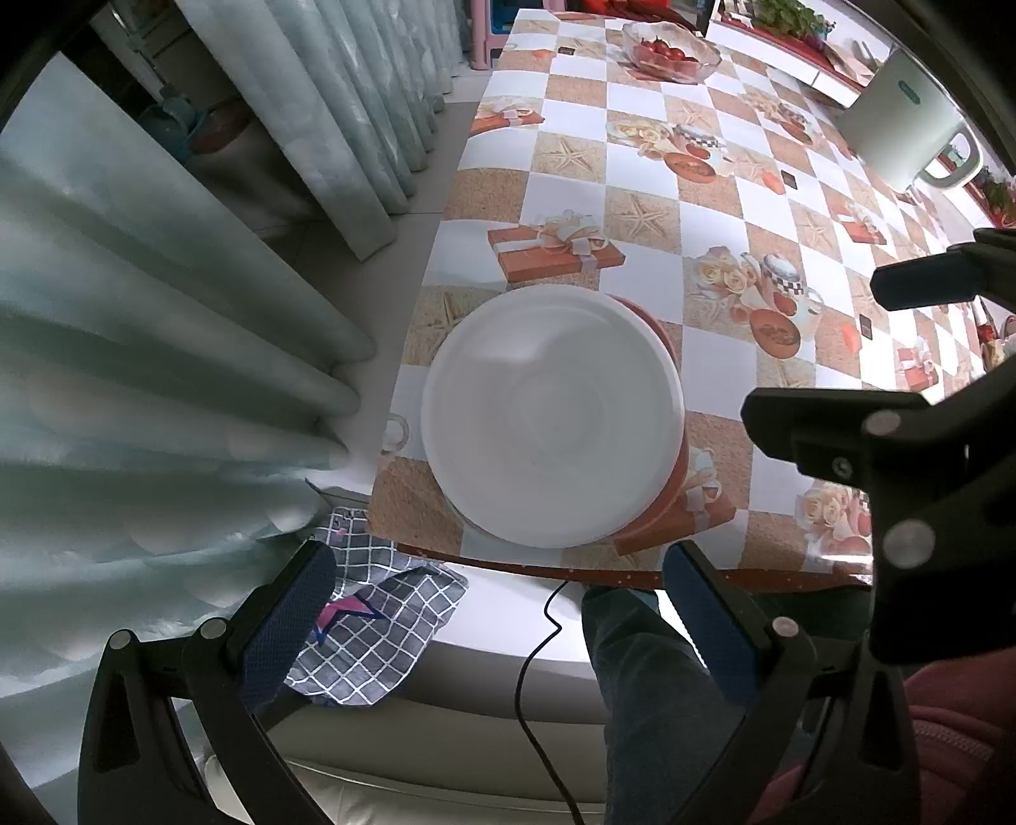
measured depth of the white plate = 9.2 inches
measured depth of the checkered cloth at pixel [365, 654] = 23.4 inches
spatial distance the white plate at pixel [552, 416] to the checkered cloth at pixel [365, 654] = 24.2 inches
the white plate real width = 5.2 inches
